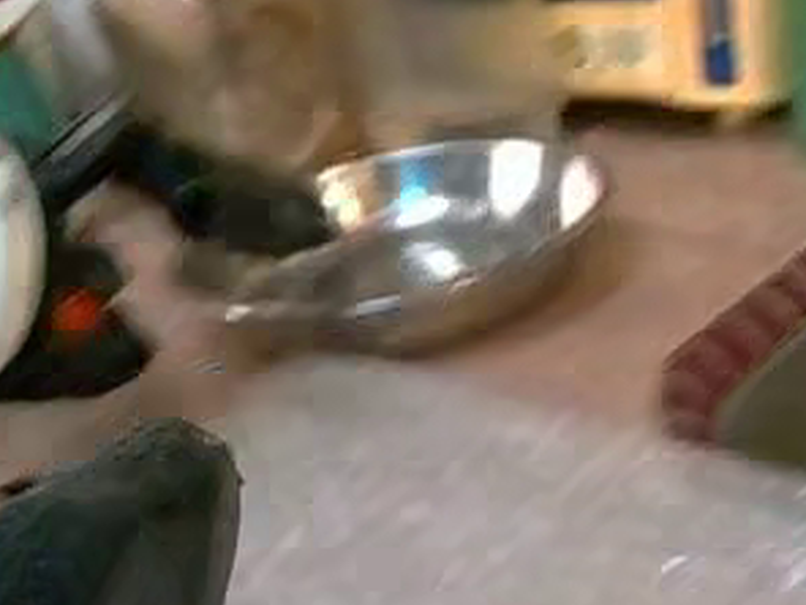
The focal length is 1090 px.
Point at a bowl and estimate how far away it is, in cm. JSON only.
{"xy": [461, 227], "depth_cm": 43.3}
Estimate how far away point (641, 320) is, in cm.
35.6
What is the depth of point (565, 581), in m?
0.220
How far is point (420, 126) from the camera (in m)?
0.505
